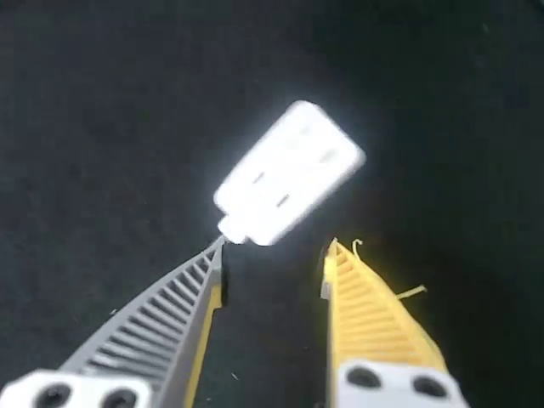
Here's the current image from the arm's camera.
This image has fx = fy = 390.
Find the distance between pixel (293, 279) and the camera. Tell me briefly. Its depth is about 15.6 cm.
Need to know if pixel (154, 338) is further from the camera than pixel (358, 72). nope
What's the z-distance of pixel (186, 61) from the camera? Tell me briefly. That's 15.7 cm.
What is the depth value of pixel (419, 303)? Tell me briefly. Pixel (419, 303) sits about 15.2 cm away.
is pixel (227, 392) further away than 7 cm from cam yep
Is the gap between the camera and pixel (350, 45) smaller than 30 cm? yep
